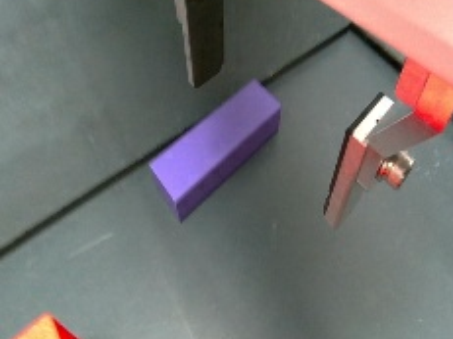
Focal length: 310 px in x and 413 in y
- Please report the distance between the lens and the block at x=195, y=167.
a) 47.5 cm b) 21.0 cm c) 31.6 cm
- b)
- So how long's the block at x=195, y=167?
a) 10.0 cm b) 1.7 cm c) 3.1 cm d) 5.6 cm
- a)
